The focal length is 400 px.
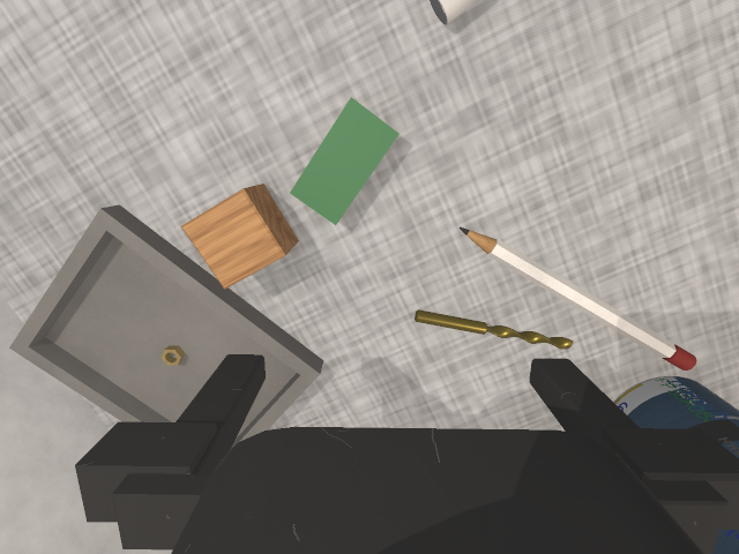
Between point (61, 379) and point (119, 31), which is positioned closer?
point (119, 31)

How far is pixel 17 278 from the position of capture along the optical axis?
21.6 centimetres

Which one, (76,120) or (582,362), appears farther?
(582,362)

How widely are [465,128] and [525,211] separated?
0.166 ft

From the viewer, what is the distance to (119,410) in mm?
222

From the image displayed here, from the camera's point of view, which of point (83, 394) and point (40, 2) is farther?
point (83, 394)

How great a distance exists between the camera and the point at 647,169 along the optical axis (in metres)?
0.192

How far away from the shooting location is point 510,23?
0.176m

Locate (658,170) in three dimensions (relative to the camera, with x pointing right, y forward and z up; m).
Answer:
(0.139, 0.193, 0.051)

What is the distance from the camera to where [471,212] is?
20.0cm

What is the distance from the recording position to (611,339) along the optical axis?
219 millimetres

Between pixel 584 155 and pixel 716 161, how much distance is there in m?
0.062

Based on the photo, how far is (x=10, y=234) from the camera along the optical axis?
0.685 feet

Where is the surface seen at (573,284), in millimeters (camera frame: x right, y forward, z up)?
(104, 204, -4)

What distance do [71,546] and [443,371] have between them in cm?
54.5

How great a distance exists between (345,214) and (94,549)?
584mm

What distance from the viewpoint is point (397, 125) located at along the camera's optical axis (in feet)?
0.620
